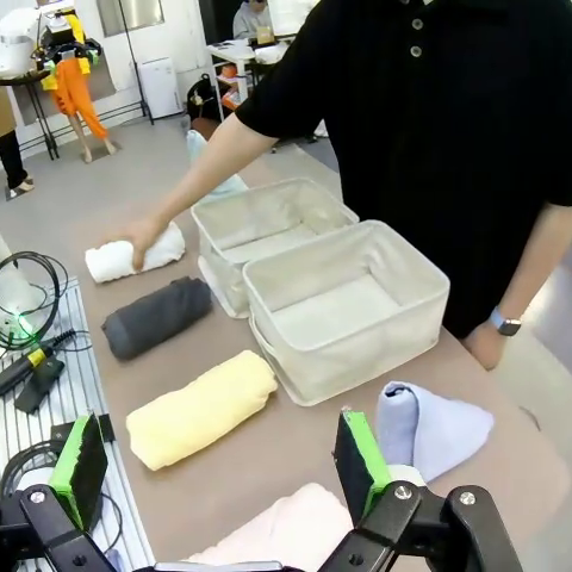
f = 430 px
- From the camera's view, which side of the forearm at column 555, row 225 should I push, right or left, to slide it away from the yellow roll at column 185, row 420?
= left
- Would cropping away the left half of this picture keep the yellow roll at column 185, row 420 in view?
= no
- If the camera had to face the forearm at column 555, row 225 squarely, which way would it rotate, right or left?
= right
